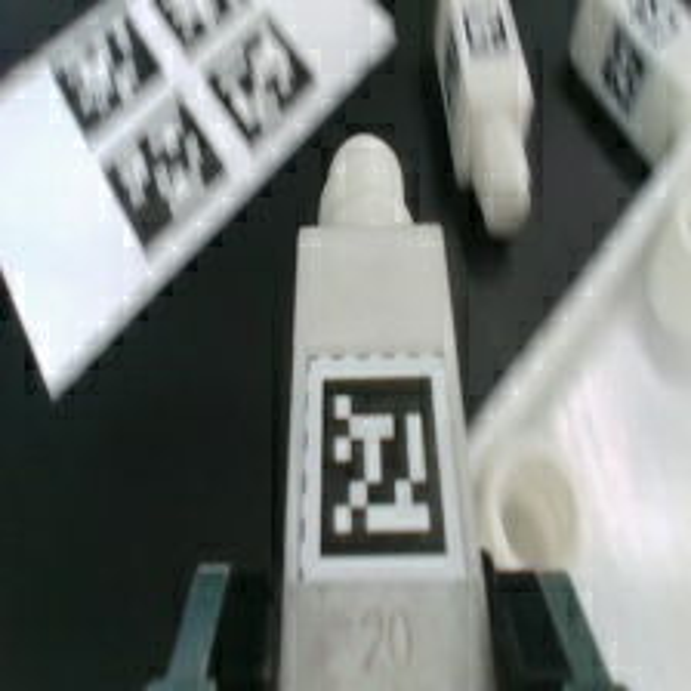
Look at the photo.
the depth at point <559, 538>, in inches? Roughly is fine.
7in
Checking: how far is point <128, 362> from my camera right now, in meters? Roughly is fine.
0.21m
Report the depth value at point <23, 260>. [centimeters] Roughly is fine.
23cm
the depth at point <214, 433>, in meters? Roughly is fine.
0.20m
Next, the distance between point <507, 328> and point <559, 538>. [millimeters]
62mm
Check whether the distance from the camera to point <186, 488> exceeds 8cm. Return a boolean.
True
